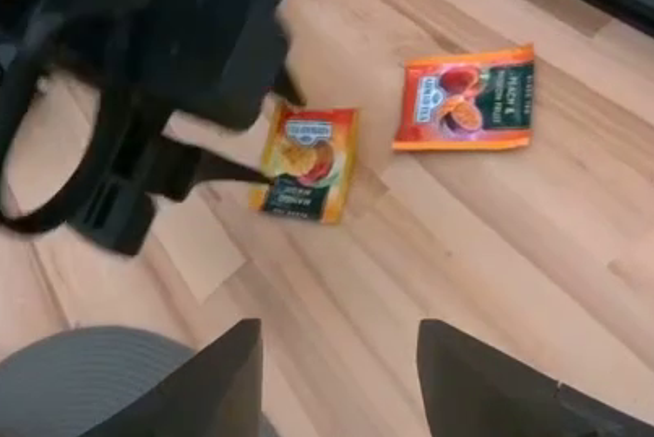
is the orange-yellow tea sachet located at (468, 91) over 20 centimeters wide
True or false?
False.
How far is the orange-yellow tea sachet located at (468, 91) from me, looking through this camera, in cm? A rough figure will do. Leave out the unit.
31
